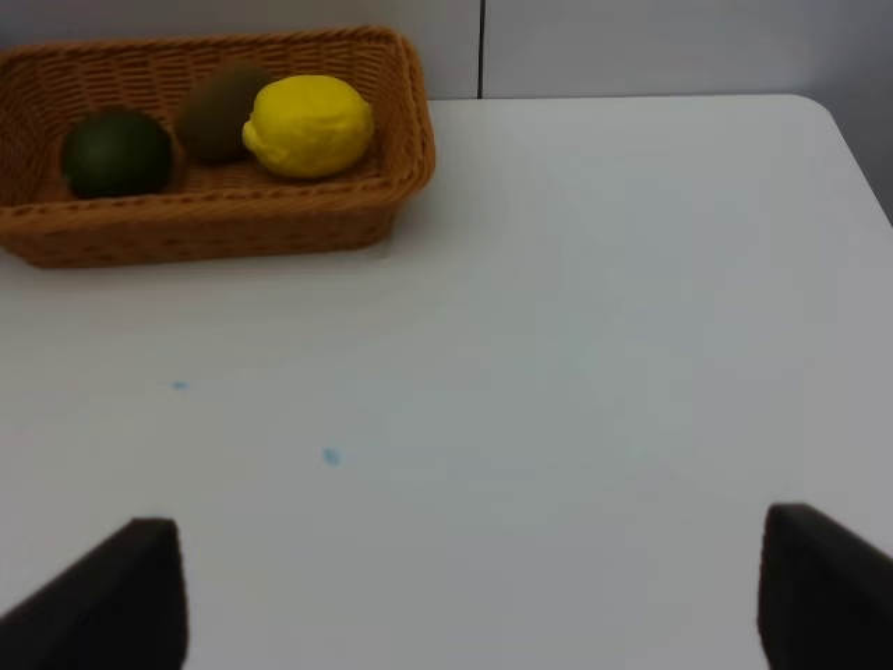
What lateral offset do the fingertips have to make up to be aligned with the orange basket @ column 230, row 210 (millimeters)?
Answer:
124 millimeters to the left, roughly.
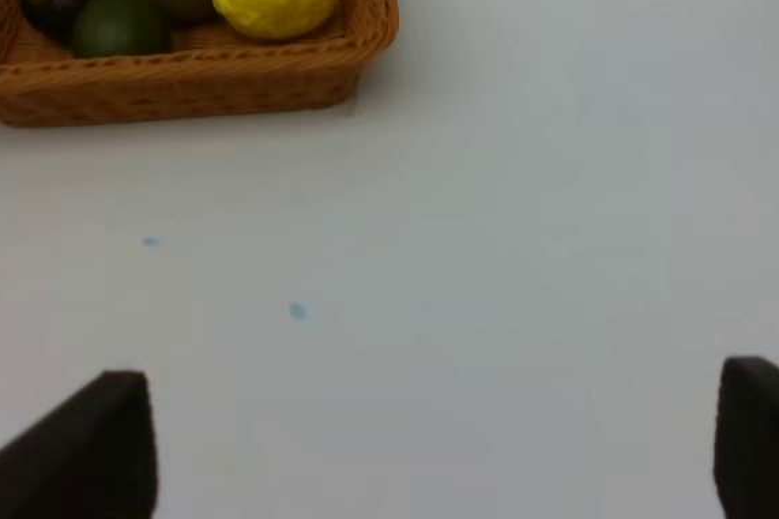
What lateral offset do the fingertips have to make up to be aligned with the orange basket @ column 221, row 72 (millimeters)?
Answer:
112 millimeters to the left, roughly.
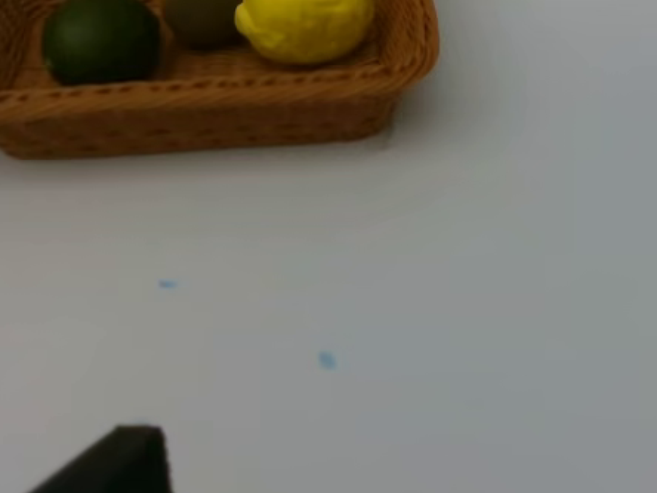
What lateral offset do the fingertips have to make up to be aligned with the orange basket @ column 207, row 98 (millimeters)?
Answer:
132 millimeters to the left, roughly.
